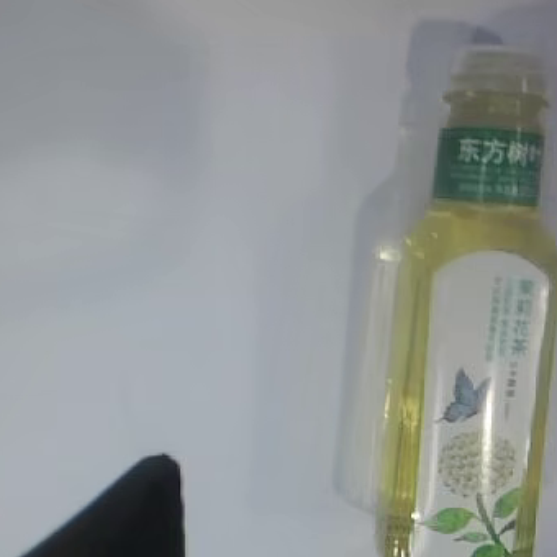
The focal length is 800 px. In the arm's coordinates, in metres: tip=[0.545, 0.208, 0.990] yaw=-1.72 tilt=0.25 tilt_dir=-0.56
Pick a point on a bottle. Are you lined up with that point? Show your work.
Bottle: at (479, 357)
Where the gripper would land: (326, 301)
Offset right in the image ≈ 0.052 m
Offset up in the image ≈ -0.012 m
Image right, in the arm's axes = (cos(yaw), sin(yaw)) = (cos(-1.72), sin(-1.72)) = (-0.149, -0.989)
Image up, in the arm's axes = (-sin(yaw), cos(yaw)) = (0.989, -0.149)
Move = offset right * image right + offset up * image up = 0.052 * (-0.149, -0.989) + (-0.012) * (0.989, -0.149) = (-0.020, -0.050) m
New position = tip + move = (0.545, 0.208) + (-0.020, -0.050) = (0.525, 0.158) m
Distance to move = sqrt((-0.020)^2 + (-0.050)^2) = 0.054 m
Lined up (within 0.02 m)? 0.054 >= 0.02, so no
